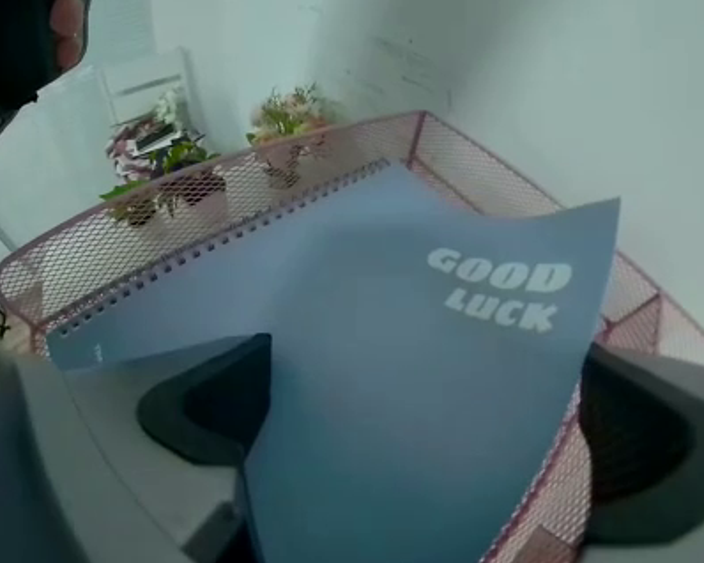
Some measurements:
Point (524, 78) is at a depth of 15.2 cm.
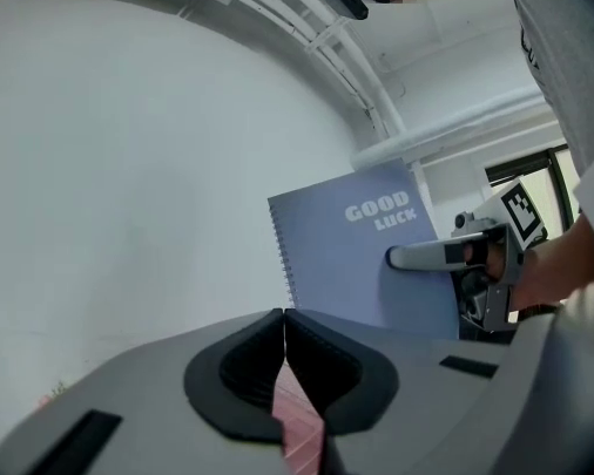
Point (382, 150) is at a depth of 127.3 cm.
